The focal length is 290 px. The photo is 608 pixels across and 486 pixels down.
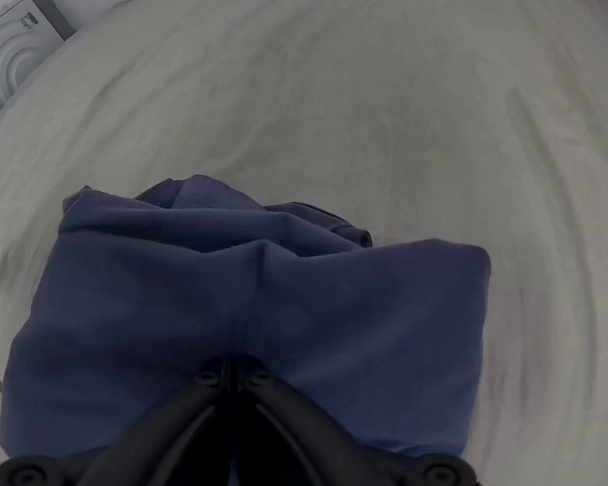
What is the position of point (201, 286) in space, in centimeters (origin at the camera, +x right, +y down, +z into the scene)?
(-4.5, 2.0, 12.3)

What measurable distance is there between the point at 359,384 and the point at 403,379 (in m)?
0.020

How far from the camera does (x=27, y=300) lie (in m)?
0.172

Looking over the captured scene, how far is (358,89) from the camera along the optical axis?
8.20 inches

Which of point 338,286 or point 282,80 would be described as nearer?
point 338,286

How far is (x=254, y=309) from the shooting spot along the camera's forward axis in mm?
122

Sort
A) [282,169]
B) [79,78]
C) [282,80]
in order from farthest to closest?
[79,78] > [282,80] > [282,169]

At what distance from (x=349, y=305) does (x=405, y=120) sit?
13.8 cm

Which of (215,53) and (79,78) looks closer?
(215,53)

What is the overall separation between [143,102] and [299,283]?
10.64 inches

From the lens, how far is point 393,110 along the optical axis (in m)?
0.194

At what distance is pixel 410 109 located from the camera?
19.2 centimetres

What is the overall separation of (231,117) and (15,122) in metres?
0.629

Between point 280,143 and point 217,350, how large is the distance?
14.1 centimetres

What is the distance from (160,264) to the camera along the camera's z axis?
0.409ft

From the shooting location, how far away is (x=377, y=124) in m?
0.190

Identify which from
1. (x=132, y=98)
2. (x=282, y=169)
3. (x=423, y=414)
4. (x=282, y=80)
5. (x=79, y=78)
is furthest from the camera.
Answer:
(x=79, y=78)

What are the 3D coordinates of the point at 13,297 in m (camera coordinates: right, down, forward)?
(-0.269, 0.056, 0.177)

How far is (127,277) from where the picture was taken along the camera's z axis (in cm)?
12.2

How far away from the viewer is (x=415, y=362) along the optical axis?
12.1 cm

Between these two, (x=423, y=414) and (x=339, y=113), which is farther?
(x=339, y=113)

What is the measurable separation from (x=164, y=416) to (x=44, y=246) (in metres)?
0.242

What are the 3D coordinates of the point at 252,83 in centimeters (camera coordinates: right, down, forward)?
(-4.0, -14.2, 23.3)
